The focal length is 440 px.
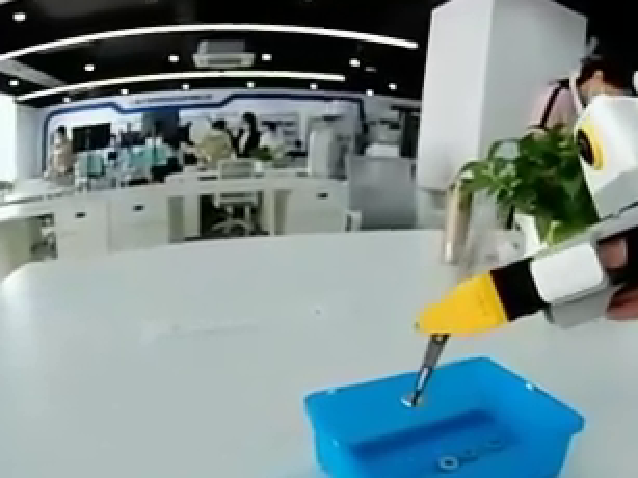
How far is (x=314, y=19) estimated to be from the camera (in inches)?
174.28

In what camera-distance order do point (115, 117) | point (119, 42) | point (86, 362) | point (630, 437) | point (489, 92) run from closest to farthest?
point (630, 437), point (86, 362), point (489, 92), point (119, 42), point (115, 117)

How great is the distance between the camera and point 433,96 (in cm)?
342.1

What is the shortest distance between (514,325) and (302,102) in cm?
499.6

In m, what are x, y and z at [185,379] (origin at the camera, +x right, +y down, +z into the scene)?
(-0.146, 0.137, 0.431)

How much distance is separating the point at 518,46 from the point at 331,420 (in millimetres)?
3231

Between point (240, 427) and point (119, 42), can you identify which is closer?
point (240, 427)

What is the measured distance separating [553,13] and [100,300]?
3467 millimetres

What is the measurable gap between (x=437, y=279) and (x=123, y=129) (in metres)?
5.309

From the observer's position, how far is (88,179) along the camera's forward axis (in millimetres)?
4624

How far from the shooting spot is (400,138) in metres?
5.104

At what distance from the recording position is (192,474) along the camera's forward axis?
0.947ft

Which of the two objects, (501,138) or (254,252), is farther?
(501,138)

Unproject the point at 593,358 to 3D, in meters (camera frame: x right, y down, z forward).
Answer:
(0.325, 0.140, 0.437)

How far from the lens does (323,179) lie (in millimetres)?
2848

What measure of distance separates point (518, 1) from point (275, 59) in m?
3.154

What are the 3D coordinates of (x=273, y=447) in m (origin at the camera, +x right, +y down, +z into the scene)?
(-0.044, 0.161, 0.320)

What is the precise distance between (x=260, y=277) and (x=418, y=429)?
507mm

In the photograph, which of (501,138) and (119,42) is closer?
(501,138)

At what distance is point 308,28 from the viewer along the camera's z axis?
4531 millimetres

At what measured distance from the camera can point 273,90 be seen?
527.7 centimetres

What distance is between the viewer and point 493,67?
2.790 metres

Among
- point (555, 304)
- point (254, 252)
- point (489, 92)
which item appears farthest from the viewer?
point (489, 92)
